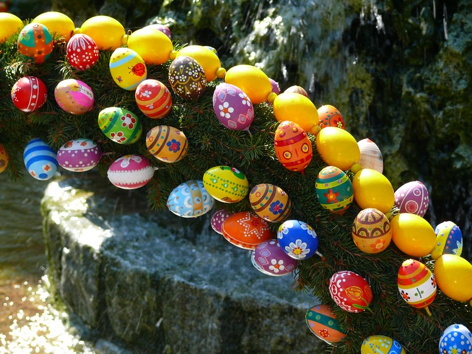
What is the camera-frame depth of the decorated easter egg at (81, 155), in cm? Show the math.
Edges: (56, 155), (101, 155)
Physical span across the line of sight: about 5.6 cm
Apparent span = 101 - 56 = 45 px
Focal length: about 2040 px
Depth = focal length * physical span / apparent span = 2040 * 5.6 / 45 = 253.9 cm
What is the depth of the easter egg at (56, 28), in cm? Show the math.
Edges: (39, 15), (71, 36)
Physical span across the line of sight: about 5.0 cm
Apparent span = sqrt((71 - 39)^2 + (36 - 15)^2) = 38 px
Depth = focal length * physical span / apparent span = 2040 * 5.0 / 38 = 268.4 cm
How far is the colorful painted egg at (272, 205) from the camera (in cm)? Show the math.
Edges: (249, 202), (290, 202)
Physical span across the line of sight: about 4.9 cm
Apparent span = 290 - 249 = 41 px
Depth = focal length * physical span / apparent span = 2040 * 4.9 / 41 = 243.8 cm
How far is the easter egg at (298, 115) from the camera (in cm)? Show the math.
Edges: (273, 101), (318, 119)
Physical span across the line of sight: about 5.8 cm
Apparent span = sqrt((318 - 273)^2 + (119 - 101)^2) = 48 px
Depth = focal length * physical span / apparent span = 2040 * 5.8 / 48 = 246.5 cm
